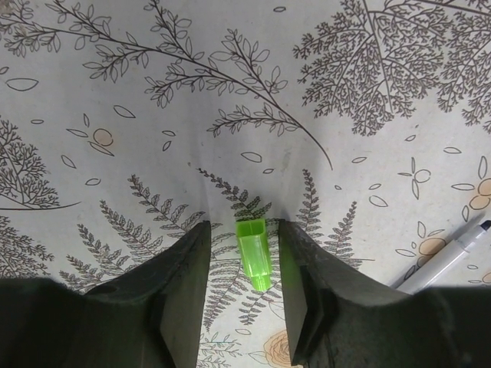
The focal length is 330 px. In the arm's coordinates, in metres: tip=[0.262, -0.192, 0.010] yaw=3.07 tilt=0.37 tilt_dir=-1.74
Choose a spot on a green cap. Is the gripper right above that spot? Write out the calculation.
Green cap: at (251, 229)
Going straight down, the gripper lands at: (246, 228)
Gap right in the image ≈ 0.002 m
Gap up in the image ≈ 0.003 m
Image right, in the arm's axes = (cos(yaw), sin(yaw)) = (cos(3.07), sin(3.07)) = (-0.997, 0.072)
Image up, in the arm's axes = (-sin(yaw), cos(yaw)) = (-0.072, -0.997)
Move = gap right × image right + gap up × image up = 0.002 × (-0.997, 0.072) + 0.003 × (-0.072, -0.997) = (-0.002, -0.003) m
Target = tip + move = (0.262, -0.192) + (-0.002, -0.003) = (0.260, -0.195) m
Length of the move = √((-0.002)² + (-0.003)²) = 0.004 m
Lined up (within 0.02 m)? 0.004 < 0.02, so yes
